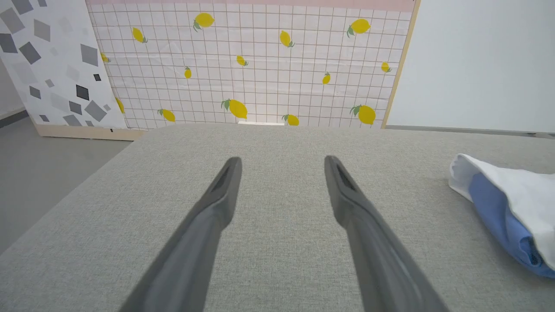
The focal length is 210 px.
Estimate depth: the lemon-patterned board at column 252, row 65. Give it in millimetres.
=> Approximately 877 mm
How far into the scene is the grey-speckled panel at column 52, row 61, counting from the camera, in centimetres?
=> Approximately 89.4 cm
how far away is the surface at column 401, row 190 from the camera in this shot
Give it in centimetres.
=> Approximately 29.0 cm
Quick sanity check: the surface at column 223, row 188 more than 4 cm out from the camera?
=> Yes
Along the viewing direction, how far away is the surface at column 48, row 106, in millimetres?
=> Approximately 1019 mm
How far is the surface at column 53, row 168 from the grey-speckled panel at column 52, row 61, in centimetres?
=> Approximately 48.0 cm
